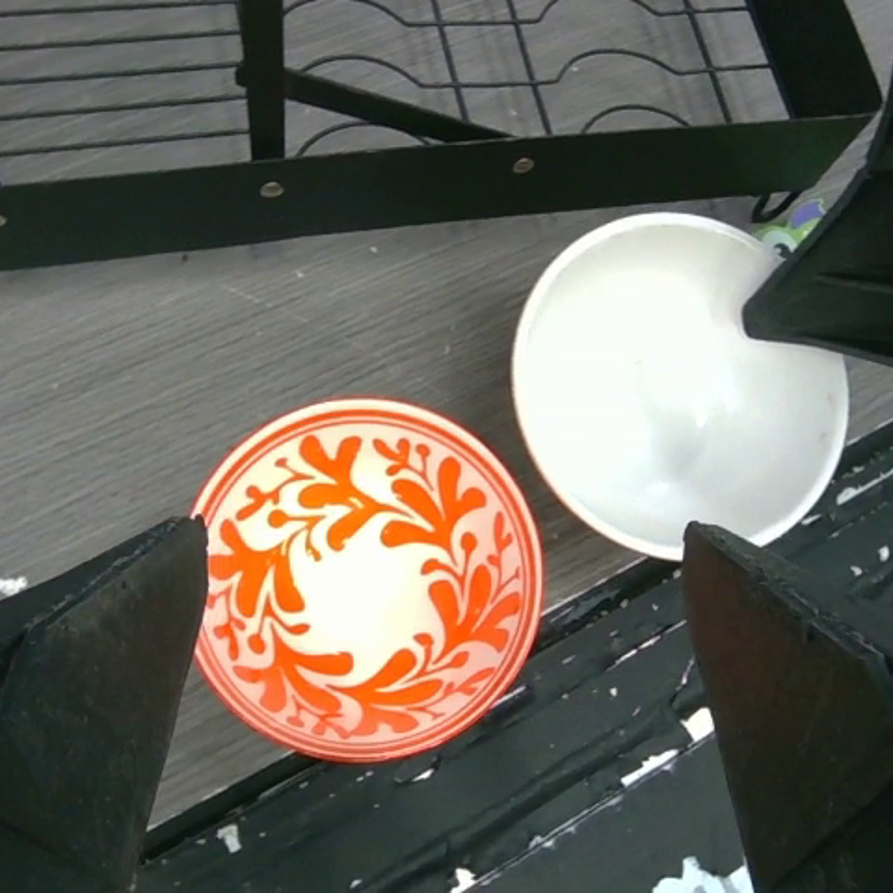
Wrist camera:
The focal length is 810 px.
What's the horizontal offset of the orange bowl at (374, 544) from the tool tip in this view? I need it in centimeters. Positive means left.
+2.7

Distance of the orange bowl at (374, 544) from the lens? I need it in centimeters.
30.0

